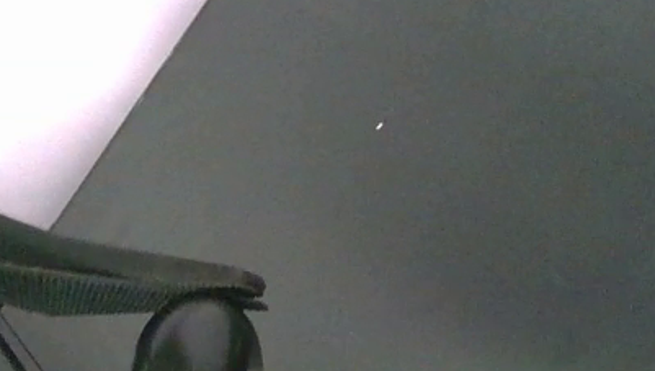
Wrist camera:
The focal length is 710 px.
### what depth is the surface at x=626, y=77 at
About 42.5 cm from the camera.

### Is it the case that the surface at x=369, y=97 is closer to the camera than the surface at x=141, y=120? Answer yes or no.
yes

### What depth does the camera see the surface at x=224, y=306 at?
Its depth is about 13.9 cm.

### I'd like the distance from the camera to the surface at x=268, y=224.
Approximately 52.1 cm.

